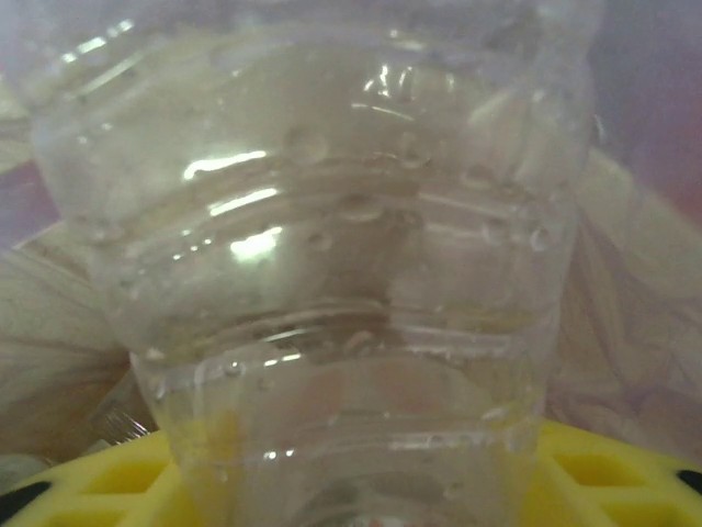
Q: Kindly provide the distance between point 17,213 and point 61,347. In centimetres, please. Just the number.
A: 6.9
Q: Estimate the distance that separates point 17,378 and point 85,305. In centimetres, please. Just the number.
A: 3.8
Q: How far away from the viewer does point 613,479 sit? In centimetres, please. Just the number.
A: 6.7
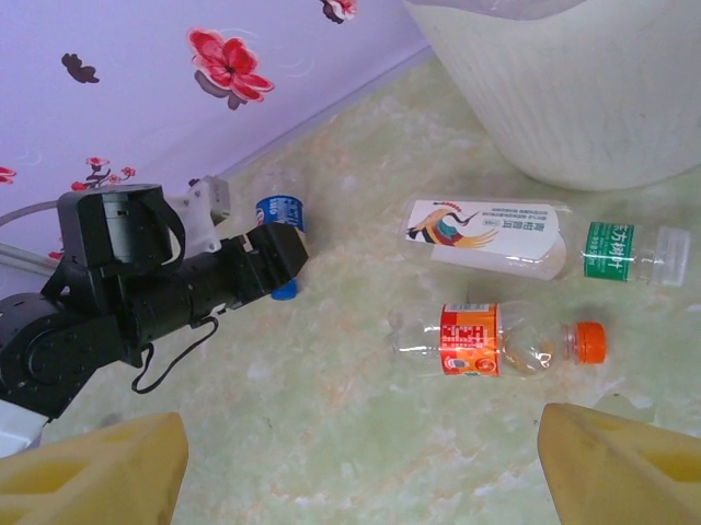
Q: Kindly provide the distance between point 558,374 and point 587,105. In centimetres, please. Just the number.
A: 19.6
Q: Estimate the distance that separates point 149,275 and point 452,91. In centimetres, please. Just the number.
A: 36.4
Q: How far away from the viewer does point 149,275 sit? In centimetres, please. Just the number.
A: 32.0
